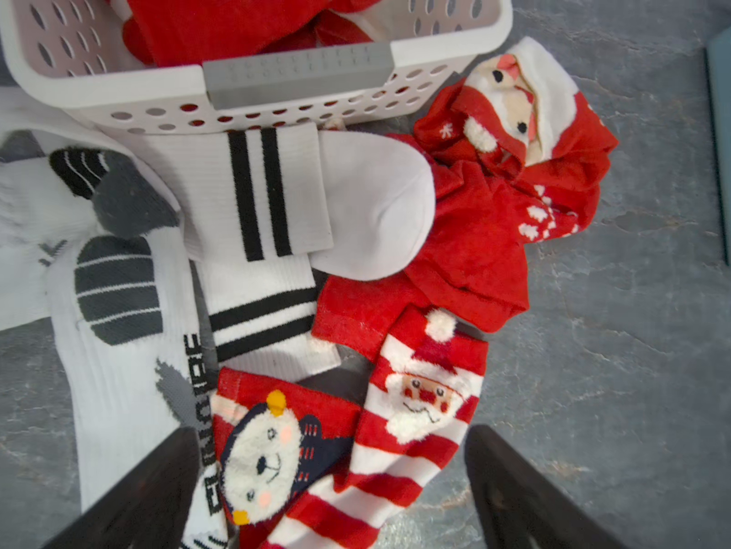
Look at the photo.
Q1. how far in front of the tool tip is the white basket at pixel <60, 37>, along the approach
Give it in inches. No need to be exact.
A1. 4 in forward.

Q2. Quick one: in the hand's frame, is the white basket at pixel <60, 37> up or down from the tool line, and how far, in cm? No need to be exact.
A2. The gripper should go 11 cm up.

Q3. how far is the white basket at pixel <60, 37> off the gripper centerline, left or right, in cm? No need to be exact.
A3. Something like 12 cm to the left.

